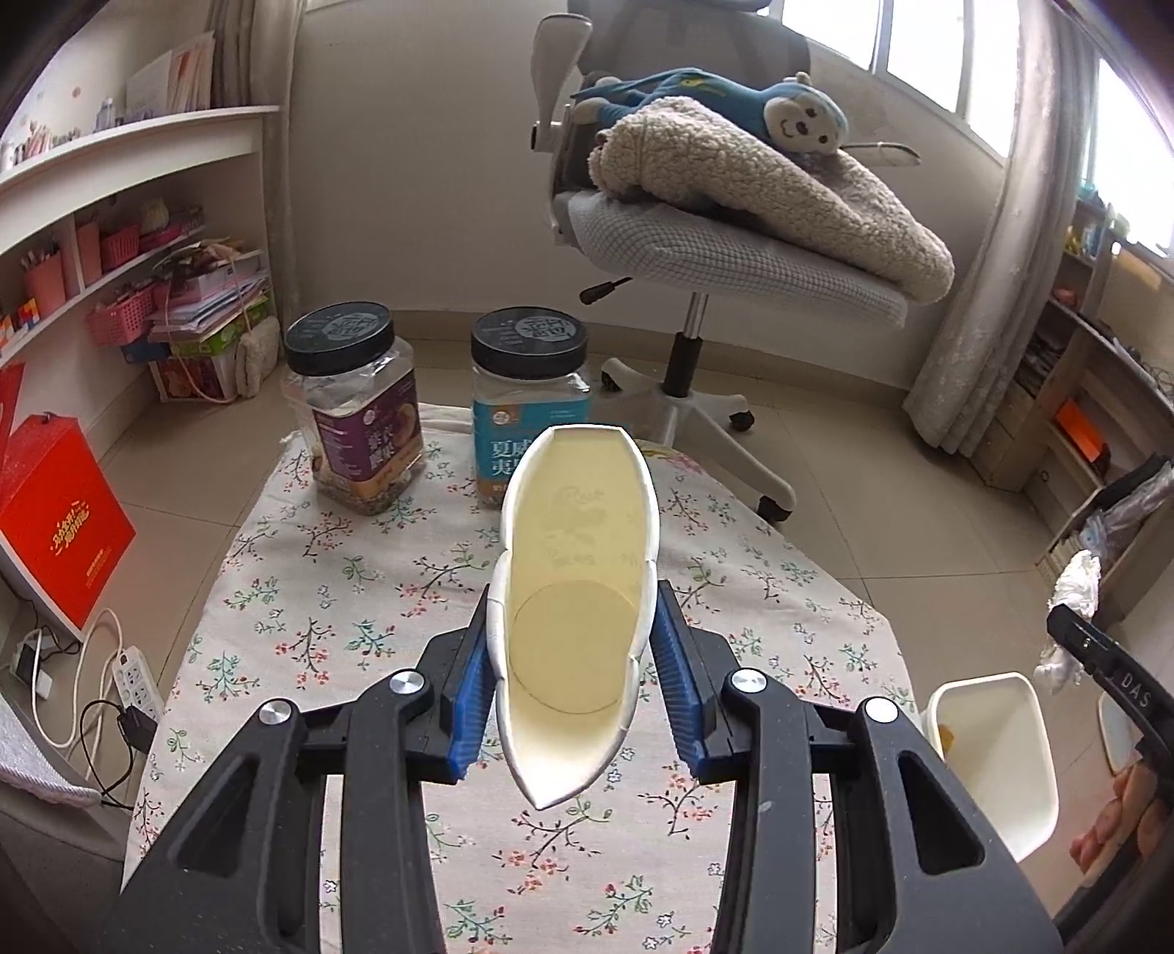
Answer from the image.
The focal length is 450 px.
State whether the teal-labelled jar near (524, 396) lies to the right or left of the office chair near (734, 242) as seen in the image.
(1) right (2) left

(2) left

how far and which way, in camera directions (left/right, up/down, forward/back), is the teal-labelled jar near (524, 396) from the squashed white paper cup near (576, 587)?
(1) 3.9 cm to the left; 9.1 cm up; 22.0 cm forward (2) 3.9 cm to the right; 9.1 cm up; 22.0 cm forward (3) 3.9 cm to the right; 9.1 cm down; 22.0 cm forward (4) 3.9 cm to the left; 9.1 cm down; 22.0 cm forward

(1) 3.9 cm to the left; 9.1 cm up; 22.0 cm forward

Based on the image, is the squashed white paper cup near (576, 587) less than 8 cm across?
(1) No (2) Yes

(2) Yes

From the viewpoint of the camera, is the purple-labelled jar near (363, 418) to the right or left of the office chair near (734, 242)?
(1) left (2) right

(1) left

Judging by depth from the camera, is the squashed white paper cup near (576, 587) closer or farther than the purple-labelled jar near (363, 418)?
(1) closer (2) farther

(1) closer

